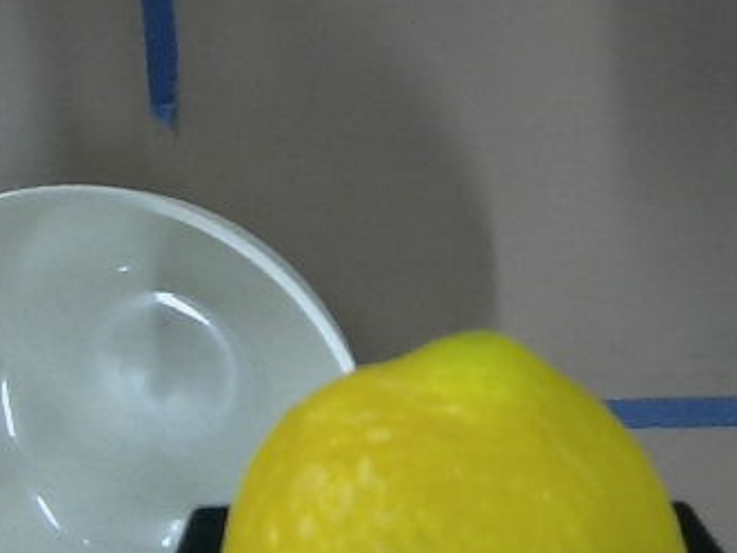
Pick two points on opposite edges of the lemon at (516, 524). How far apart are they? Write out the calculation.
Actual span ≈ 5.9 cm
Edges: (229, 524), (675, 524)
Span in pixels = 675 - 229 = 446 px
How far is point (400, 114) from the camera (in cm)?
31.5
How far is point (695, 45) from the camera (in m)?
0.304
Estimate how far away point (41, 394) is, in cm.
33.8
